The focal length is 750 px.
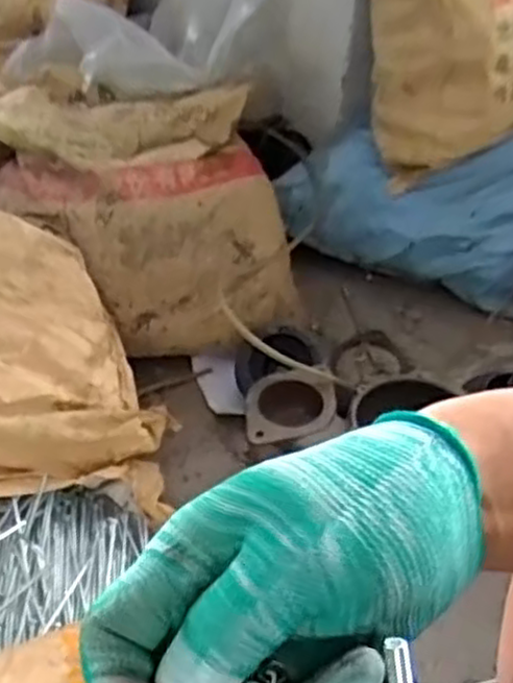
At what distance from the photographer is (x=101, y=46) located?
1.181 meters

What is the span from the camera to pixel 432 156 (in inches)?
45.06

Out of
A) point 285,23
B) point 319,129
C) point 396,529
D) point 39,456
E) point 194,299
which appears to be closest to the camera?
point 396,529

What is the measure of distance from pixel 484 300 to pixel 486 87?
0.928ft

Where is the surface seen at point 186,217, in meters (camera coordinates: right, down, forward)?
(-0.096, -0.154, 1.023)

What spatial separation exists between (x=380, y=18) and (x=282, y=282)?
35.1 centimetres

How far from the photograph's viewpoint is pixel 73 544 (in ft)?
2.857

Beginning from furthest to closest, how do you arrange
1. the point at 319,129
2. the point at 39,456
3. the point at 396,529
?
the point at 319,129 > the point at 39,456 > the point at 396,529

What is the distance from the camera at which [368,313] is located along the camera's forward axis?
1.220 metres

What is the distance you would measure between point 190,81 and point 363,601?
1.088m

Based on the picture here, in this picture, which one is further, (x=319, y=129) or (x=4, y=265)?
(x=319, y=129)

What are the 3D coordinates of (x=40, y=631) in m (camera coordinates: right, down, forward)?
(-0.240, 0.323, 0.773)

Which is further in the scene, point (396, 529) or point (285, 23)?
point (285, 23)

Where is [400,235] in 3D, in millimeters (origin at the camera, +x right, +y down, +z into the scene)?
(200, -141, 1181)

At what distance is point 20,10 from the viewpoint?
1413mm

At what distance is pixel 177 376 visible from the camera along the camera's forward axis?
43.77 inches

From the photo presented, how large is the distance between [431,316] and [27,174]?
62.1cm

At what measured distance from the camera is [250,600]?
0.216m

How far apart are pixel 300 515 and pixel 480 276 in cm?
101.3

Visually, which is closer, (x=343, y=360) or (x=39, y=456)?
(x=39, y=456)

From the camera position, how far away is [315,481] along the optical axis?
23.4cm

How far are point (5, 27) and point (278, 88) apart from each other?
53.5 centimetres

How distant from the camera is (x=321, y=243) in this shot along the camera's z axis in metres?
1.268
